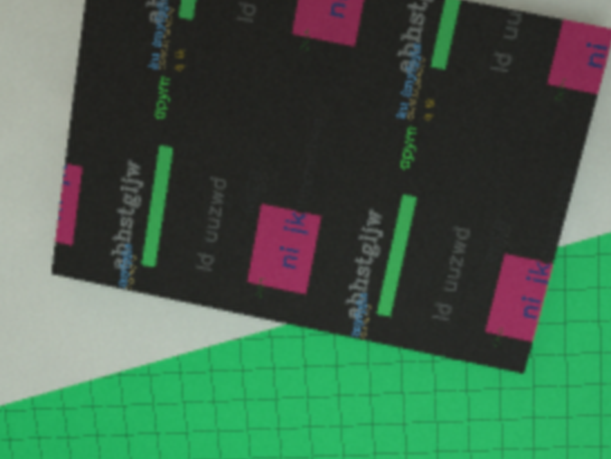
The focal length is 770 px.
Q: Taking depth into account, what's the distance between the book @ (323,148) and the spot at pixel (437,144)?
A: about 0.049 m
Q: How far is the spot at pixel (211,195) to the spot at pixel (426,379)?
A: about 0.133 m
Q: What's the distance from my viewpoint to the book @ (323,148)?
A: about 0.340 m
Q: I need to know: is the spot at pixel (211,195) over 0.18 m from the camera? Answer yes or no.
A: yes
Q: What's the depth to the spot at pixel (229,101)?
A: about 0.341 m
Q: In the actual world, the spot at pixel (457,39) is how far from the spot at pixel (229,101)?
A: about 0.101 m
Q: Measure the spot at pixel (421,455) to the spot at pixel (484,435), straight line.
A: about 0.032 m
Q: Checking: how far is the spot at pixel (437,144) from my camera right now?
A: about 0.334 m
